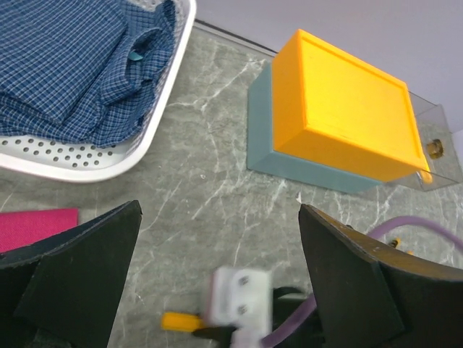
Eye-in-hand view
Say right or left: where is the basket at pixel 26,154 relative to the gripper jaws in the photo?
Left.
Horizontal centring check: should the blue checked cloth at pixel 92,97 move left or right, with the camera held still?
Right.
To put the blue checked cloth at pixel 92,97 at the basket at pixel 26,154, which way in the frame must it move? Answer with up or down.
Down.
